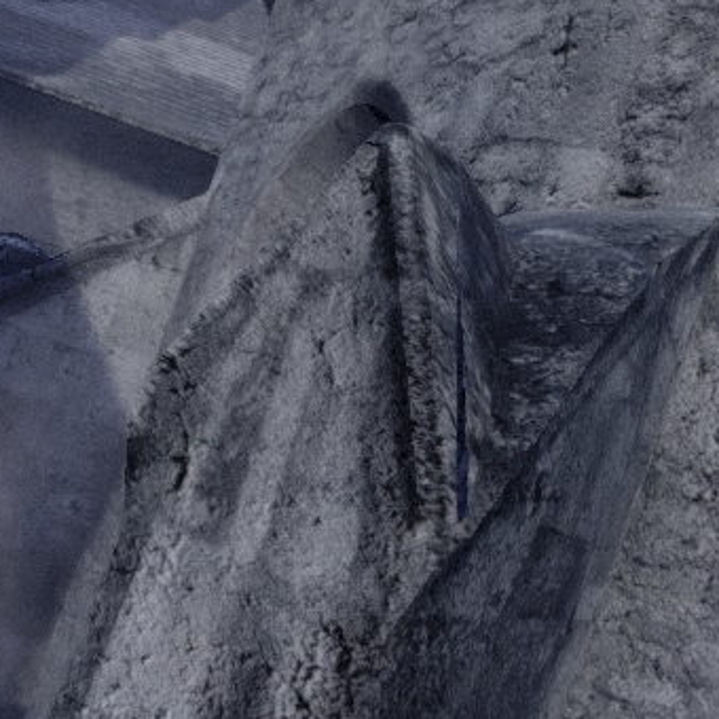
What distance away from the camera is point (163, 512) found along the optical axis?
1070 millimetres

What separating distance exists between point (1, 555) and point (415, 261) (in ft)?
11.2

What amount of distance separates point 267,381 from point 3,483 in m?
3.10

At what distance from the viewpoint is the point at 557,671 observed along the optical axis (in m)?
1.61

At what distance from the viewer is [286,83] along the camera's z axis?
11.9ft

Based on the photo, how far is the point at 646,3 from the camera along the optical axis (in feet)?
7.39

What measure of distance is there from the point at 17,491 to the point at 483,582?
3.20 metres

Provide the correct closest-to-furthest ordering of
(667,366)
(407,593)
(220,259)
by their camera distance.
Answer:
1. (407,593)
2. (667,366)
3. (220,259)

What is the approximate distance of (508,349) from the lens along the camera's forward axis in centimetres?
116

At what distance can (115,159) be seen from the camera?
7068mm

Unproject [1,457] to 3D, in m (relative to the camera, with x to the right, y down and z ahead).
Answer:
(-1.89, 0.53, 3.52)

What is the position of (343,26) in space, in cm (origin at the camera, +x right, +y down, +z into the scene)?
(-8, -162, 343)

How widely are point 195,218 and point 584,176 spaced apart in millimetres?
2356

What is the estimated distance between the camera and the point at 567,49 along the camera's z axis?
2.32m

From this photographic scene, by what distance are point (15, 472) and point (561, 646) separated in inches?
119

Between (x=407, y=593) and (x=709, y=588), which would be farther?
(x=709, y=588)

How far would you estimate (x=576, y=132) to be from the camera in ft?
7.28

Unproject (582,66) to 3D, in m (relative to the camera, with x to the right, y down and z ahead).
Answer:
(0.73, -0.95, 2.28)

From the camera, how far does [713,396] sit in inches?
75.7

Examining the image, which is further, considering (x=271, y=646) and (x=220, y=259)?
(x=220, y=259)

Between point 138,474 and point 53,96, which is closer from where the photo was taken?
point 138,474

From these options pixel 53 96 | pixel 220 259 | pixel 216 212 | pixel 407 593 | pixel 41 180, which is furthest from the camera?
pixel 41 180

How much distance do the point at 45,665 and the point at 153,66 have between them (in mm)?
6626
